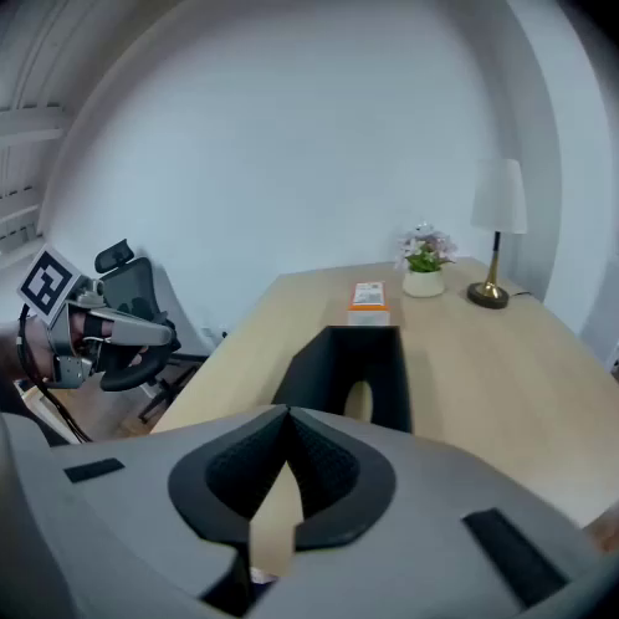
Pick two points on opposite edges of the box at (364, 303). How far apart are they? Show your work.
Actual size ~ 7.7 cm
Edges: (349, 303), (385, 303)
Size in the image = 385 - 349 = 36 px
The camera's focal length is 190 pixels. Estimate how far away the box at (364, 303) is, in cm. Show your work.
Depth = focal length * actual size / size in the image = 190 * 7.7 / 36 = 40.6 cm
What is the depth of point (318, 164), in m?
0.661
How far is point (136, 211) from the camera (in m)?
0.893
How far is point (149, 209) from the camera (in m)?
0.876
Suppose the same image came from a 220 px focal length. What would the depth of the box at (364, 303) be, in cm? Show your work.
Depth = focal length * actual size / size in the image = 220 * 7.7 / 36 = 47.1 cm
